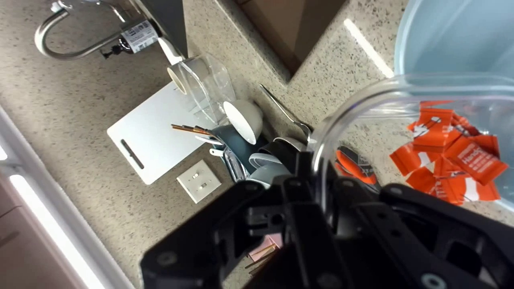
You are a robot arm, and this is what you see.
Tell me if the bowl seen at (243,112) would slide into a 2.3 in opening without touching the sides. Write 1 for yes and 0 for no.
0
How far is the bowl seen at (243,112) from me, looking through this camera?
26.5 in.
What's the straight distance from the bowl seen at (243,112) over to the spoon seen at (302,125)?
6.4 in.
